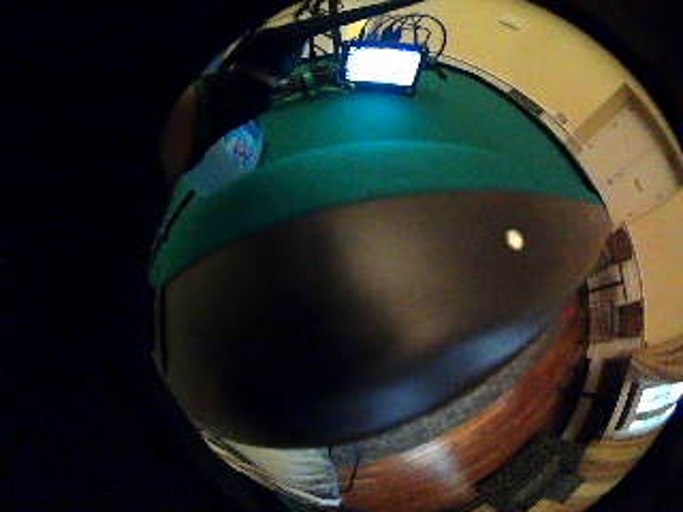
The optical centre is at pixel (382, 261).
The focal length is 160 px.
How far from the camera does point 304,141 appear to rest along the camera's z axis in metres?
0.15

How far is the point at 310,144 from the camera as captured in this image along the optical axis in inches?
5.83

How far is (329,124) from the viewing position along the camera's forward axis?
161 mm

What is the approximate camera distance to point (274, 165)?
68 mm

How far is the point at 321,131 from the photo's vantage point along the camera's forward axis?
156 millimetres
